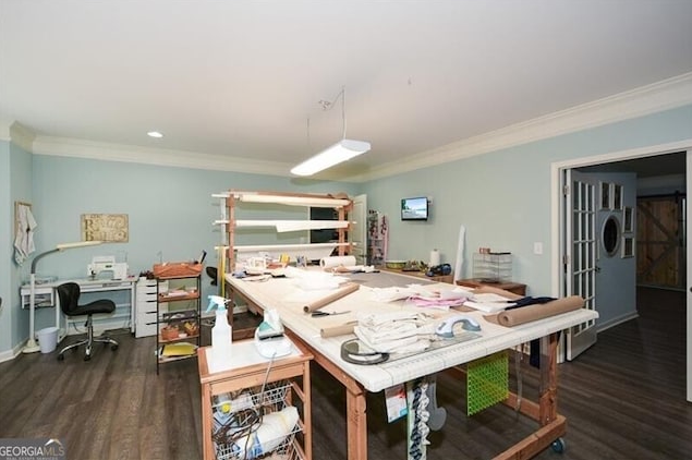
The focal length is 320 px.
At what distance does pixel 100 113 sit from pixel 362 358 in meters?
3.45

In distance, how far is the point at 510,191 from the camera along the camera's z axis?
11.7 feet

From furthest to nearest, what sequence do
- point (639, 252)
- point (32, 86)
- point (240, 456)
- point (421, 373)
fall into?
point (639, 252)
point (32, 86)
point (240, 456)
point (421, 373)

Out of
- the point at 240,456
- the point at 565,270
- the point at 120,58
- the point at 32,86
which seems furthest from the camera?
the point at 565,270

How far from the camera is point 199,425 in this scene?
7.20ft

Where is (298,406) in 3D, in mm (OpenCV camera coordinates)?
(-350, 1286, 2319)

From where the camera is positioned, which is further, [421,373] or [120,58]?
[120,58]

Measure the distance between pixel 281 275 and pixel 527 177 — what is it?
2.77 metres

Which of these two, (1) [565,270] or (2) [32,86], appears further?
(1) [565,270]

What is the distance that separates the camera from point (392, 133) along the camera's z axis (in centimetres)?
371

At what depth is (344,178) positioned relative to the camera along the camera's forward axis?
613cm

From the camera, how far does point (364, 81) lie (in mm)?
2375

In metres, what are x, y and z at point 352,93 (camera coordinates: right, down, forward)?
(0.05, -1.12, 2.59)

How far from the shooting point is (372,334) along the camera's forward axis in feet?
4.11

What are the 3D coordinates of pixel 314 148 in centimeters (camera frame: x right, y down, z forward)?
(-44, -113, 439)

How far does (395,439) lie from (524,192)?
2.76 meters

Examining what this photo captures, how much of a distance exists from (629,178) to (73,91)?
22.2ft

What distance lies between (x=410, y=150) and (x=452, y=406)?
3279 mm

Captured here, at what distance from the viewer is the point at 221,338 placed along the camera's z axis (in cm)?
151

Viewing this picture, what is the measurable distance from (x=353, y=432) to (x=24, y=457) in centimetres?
214

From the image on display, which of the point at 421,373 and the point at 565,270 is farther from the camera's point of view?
the point at 565,270

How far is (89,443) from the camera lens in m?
2.01

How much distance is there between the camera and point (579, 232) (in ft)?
11.1
